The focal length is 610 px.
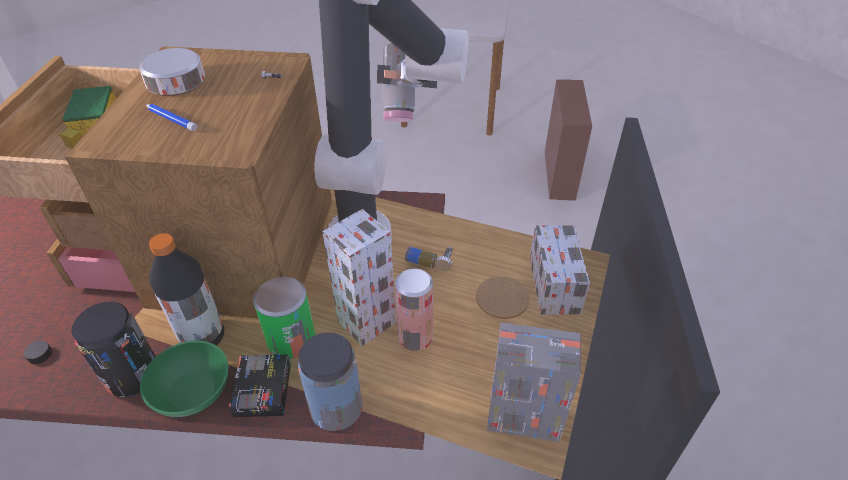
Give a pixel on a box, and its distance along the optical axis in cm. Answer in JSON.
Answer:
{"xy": [558, 270], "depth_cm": 93.1}

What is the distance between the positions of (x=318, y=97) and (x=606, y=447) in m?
2.244

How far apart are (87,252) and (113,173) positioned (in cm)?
30.2

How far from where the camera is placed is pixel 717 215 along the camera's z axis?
2.261 meters

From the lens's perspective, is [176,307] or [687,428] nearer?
[687,428]

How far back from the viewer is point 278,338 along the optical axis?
871 mm

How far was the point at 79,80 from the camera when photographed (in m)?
1.008

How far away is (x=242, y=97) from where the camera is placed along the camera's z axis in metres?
0.867

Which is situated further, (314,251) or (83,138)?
(314,251)

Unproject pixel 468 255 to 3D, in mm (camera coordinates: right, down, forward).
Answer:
(78, 27, 1062)

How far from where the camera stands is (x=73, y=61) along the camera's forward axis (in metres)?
3.137

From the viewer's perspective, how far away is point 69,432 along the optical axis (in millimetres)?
1655

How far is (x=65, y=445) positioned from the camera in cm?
162.8

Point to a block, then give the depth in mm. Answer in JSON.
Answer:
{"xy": [71, 137], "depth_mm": 923}

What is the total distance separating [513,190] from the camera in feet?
7.786

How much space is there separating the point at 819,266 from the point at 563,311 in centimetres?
158.8

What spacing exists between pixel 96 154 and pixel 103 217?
108 millimetres

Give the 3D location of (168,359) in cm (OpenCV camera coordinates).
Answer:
(-37.2, 17.4, 88.1)

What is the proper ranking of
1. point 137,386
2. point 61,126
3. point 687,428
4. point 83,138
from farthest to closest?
point 61,126 → point 137,386 → point 83,138 → point 687,428
